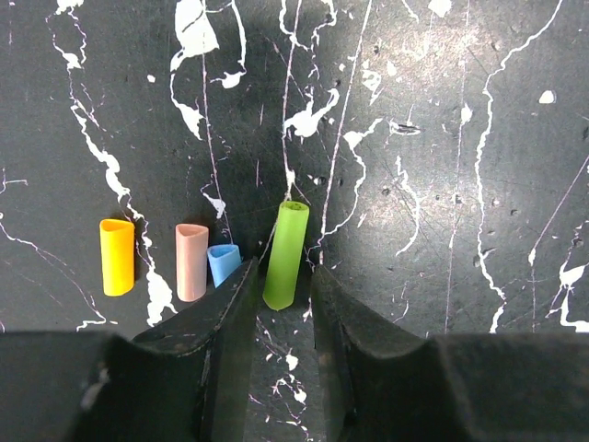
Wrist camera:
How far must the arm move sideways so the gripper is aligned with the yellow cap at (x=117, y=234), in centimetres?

left: 6.5cm

